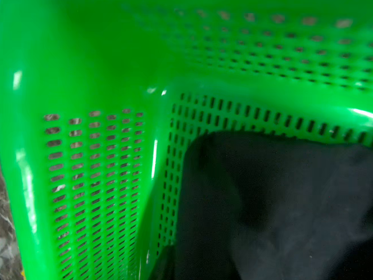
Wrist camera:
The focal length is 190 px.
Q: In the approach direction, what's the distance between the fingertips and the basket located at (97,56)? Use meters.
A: 0.045
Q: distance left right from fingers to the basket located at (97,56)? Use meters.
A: 0.050 left
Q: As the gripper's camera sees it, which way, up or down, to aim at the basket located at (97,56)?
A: up
